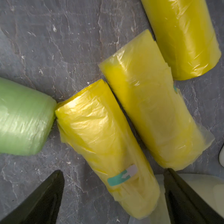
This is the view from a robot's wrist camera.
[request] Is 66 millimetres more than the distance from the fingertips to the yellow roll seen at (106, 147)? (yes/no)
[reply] Yes.
